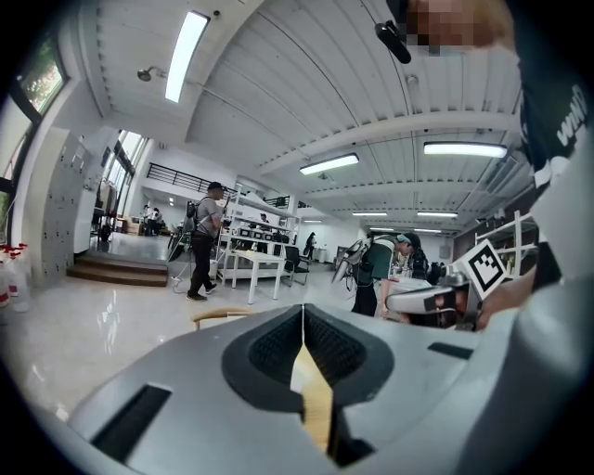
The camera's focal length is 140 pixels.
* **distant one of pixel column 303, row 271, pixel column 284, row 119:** pixel column 303, row 271
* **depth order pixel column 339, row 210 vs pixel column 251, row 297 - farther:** pixel column 339, row 210
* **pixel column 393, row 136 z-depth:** 1.67 metres
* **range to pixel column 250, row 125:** 1.97 metres
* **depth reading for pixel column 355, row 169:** 2.87 metres
